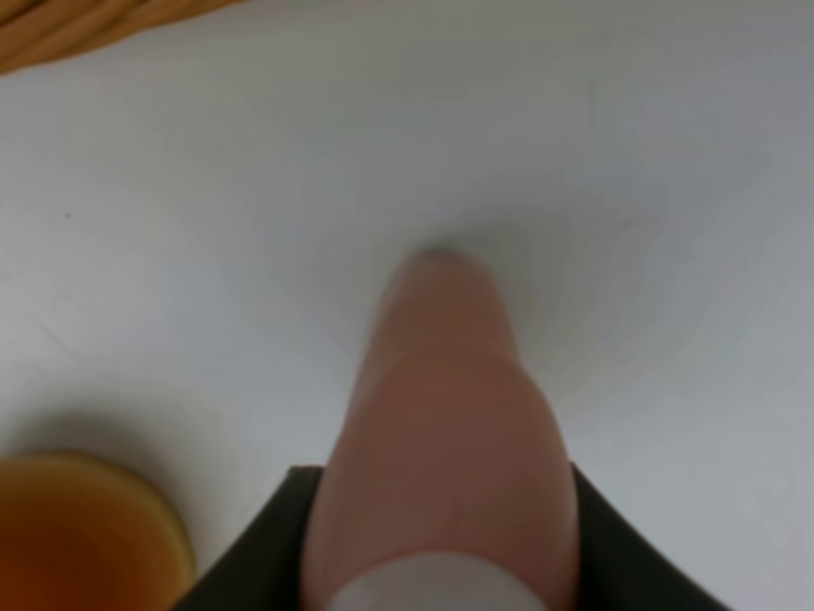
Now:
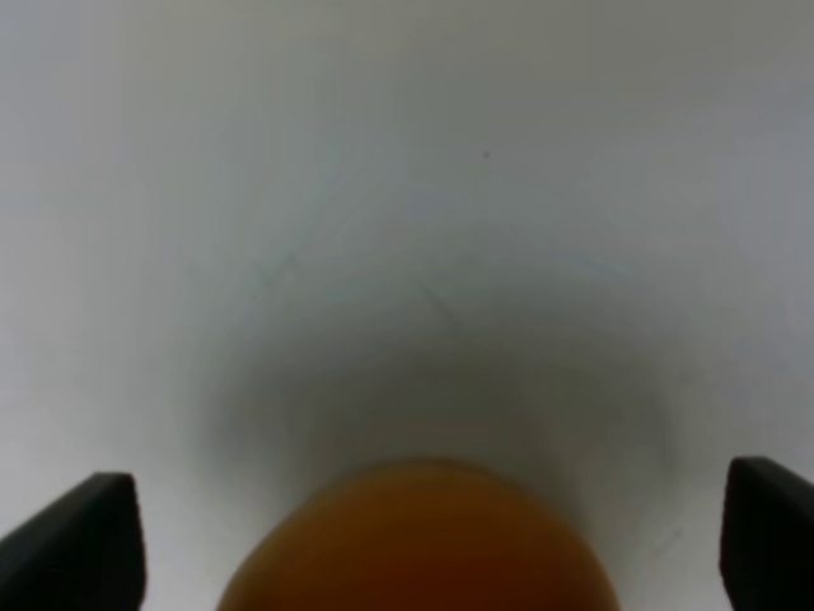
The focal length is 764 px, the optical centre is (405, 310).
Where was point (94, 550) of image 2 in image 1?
on the gripper
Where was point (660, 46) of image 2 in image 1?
[211, 106]
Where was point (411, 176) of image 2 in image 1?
[25, 214]
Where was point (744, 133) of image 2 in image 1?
[284, 173]
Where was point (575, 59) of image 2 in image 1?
[145, 118]
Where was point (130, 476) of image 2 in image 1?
on the gripper
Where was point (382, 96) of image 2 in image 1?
out of view
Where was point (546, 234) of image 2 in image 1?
[139, 257]
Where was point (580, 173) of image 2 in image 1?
[160, 208]
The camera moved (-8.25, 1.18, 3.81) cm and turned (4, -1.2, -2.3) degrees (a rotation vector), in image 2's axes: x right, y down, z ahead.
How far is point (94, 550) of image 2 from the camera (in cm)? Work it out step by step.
Match in image 1: it moves with the camera, so can't triangulate
Depth by eye ≈ 10.4 cm
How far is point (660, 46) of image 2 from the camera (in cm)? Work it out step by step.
Match in image 1: (211, 106)
Lens distortion: small
Corrected for the turn = (211, 106) rotated by (-4, 1.2, 2.3) degrees = (238, 156)
Disparity in x = 238 - 660 = -422 px
Pixels from centre = 238 - 405 = -167 px
Depth = (focal length · move right - pixels from centre · move ahead) / disparity = (764 · (-8.25) - (-167) · 3.81) / (-422) = (-6303 - (-636.27)) / (-422) = -5666.73 / (-422) = 13.4 cm
